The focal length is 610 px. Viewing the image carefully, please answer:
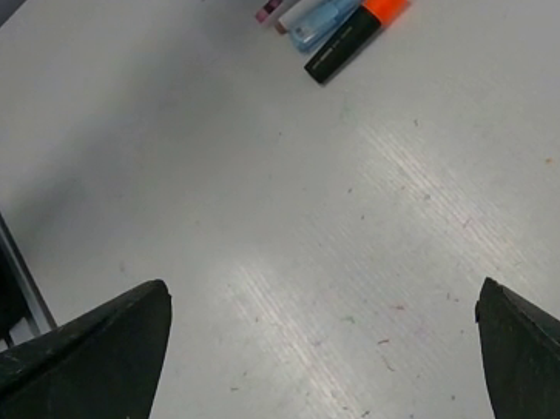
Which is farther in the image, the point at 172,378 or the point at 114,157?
the point at 114,157

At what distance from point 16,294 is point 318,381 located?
1.060ft

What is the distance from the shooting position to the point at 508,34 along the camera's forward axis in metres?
0.465

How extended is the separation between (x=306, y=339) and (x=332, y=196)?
0.115 meters

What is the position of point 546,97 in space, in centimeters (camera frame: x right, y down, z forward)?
(19.9, -8.4, 43.5)

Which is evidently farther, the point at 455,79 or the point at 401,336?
the point at 455,79

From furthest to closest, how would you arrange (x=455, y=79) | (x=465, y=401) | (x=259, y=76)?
1. (x=259, y=76)
2. (x=455, y=79)
3. (x=465, y=401)

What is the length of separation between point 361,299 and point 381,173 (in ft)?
0.333

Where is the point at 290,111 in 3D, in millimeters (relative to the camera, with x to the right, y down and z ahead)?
(10, -86, 535)

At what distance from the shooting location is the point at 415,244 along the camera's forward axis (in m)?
0.445

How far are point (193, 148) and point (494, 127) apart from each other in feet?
0.887

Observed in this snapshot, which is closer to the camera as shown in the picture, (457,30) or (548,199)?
(548,199)

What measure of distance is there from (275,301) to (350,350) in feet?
0.248

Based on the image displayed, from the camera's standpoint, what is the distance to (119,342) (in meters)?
0.121

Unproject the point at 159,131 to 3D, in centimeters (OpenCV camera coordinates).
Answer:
(-11.4, -7.4, 59.6)

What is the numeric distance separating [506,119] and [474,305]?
144 millimetres

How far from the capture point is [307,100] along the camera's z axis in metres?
0.530

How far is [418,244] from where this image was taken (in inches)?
17.45

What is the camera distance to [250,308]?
49.0 cm

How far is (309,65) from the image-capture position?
52.6cm

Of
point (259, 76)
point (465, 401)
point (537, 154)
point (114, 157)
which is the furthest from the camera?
point (114, 157)

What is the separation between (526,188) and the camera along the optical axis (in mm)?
420

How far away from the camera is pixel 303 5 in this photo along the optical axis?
21.71 inches
